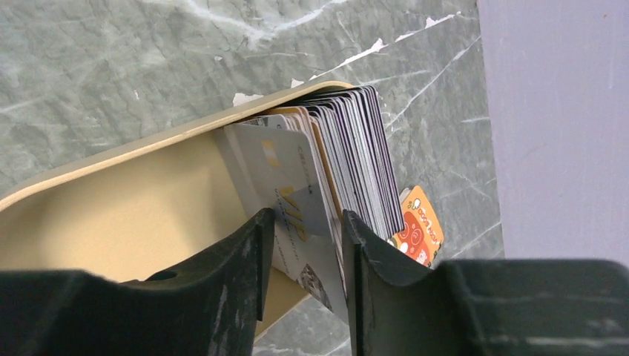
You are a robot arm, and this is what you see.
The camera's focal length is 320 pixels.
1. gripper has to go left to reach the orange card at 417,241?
nope
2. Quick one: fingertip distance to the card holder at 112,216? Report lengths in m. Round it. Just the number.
0.09
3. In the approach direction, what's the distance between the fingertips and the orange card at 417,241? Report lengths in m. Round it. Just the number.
0.06
